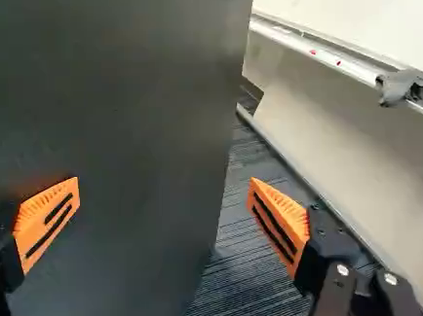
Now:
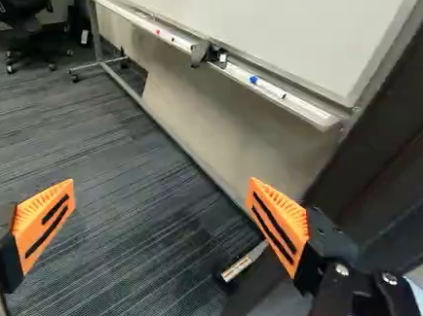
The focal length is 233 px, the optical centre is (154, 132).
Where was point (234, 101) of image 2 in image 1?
[413, 146]
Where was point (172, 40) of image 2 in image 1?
[336, 63]
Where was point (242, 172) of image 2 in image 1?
[408, 240]
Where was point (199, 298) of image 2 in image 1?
out of view
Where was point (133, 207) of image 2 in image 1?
[249, 250]
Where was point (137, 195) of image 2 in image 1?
[254, 236]
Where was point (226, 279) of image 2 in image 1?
out of view
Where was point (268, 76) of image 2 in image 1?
out of view
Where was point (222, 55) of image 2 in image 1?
out of view
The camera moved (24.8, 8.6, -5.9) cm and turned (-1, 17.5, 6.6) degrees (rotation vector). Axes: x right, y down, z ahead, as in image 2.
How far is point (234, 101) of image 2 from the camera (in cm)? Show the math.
Same point in image 1: (413, 146)
Lens distortion: too large to triangulate
Depth by eye: about 105.4 cm
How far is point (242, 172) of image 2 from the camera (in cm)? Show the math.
Same point in image 1: (408, 240)
Lens distortion: too large to triangulate
Depth by eye: about 114.6 cm
